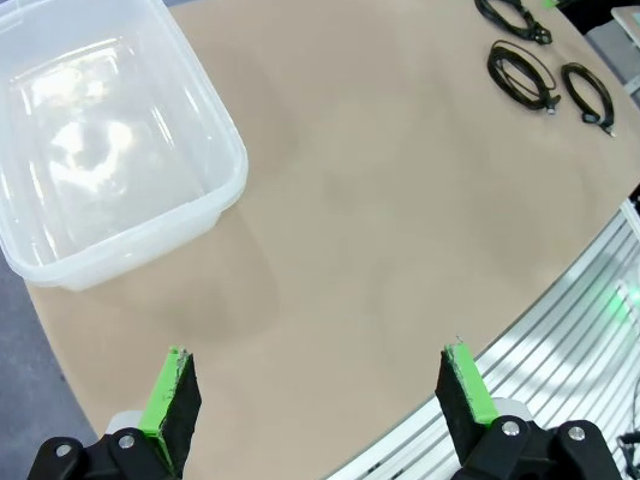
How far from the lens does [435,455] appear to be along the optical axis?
0.554 meters

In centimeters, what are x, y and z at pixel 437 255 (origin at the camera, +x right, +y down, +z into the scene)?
(13.7, 1.7, 49.4)

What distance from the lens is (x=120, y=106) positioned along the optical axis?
17.54 inches

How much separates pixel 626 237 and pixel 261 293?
0.884m

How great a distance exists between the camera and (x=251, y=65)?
1.721ft

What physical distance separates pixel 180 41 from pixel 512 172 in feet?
1.540

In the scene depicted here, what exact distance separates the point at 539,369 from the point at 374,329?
1.316ft

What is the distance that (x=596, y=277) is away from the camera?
2.508ft

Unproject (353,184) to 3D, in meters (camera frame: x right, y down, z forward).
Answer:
(0.039, -0.064, 0.496)

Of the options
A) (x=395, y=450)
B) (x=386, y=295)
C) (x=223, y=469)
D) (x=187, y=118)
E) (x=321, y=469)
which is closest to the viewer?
(x=223, y=469)

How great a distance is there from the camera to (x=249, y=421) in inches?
14.64

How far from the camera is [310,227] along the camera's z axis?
1.515 ft

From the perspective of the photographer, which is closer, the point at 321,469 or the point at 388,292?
the point at 321,469

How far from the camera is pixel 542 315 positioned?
2.261ft

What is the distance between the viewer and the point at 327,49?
57.0cm

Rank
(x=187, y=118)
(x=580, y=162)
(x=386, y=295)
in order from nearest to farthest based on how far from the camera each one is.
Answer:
(x=187, y=118)
(x=386, y=295)
(x=580, y=162)

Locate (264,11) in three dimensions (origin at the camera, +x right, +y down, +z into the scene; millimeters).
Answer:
(-80, -332, 569)

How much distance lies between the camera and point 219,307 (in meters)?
0.404

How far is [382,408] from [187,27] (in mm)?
529

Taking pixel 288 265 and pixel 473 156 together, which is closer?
pixel 288 265

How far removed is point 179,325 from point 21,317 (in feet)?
3.231

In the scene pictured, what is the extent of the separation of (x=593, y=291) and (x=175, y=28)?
2.761 feet

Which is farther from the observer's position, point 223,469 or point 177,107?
point 177,107
